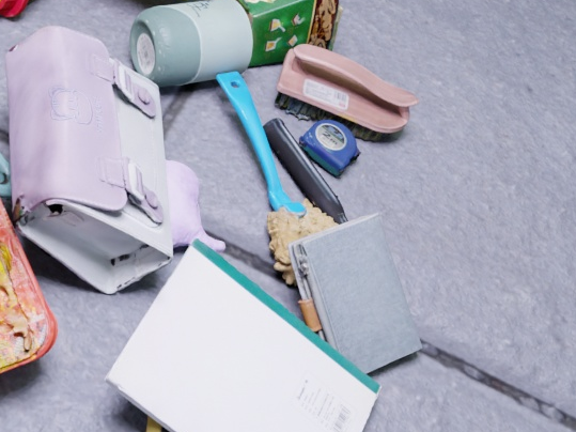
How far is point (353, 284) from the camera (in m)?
0.855
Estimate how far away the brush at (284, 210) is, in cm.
95.2
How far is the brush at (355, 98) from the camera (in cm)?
103.5
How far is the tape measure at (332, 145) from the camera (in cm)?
101.6
